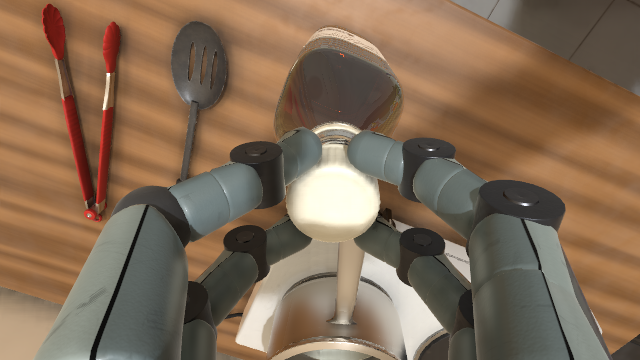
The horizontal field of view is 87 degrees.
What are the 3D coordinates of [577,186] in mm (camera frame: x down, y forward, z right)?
(8, 442, 336)

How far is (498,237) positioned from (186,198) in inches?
2.78

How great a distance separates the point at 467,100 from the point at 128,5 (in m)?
0.394

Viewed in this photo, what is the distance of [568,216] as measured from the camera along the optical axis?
1.525ft

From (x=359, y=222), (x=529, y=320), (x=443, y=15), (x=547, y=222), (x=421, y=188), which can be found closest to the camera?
(x=529, y=320)

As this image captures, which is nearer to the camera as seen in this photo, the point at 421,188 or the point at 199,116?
the point at 421,188

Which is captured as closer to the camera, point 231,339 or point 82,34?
point 82,34

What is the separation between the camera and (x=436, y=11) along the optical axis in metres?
0.355

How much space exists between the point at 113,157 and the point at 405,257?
0.462m

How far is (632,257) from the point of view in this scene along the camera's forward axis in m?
0.492

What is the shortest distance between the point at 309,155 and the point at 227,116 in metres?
0.335

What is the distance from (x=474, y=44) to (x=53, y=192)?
1.941 feet

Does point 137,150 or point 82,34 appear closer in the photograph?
point 82,34

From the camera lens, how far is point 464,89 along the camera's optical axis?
0.391 metres

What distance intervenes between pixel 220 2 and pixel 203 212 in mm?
348

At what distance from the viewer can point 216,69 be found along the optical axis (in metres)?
0.396

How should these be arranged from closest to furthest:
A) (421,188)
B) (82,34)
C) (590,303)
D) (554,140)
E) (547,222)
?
(547,222) < (421,188) < (82,34) < (554,140) < (590,303)

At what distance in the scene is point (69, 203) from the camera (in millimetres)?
499

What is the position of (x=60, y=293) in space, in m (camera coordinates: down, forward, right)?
(0.199, 0.594, -0.455)

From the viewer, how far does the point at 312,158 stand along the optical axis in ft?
0.383

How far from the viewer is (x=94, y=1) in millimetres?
368

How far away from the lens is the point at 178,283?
6.4 centimetres

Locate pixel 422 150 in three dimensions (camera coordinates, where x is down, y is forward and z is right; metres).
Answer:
(-0.009, 0.103, 0.031)
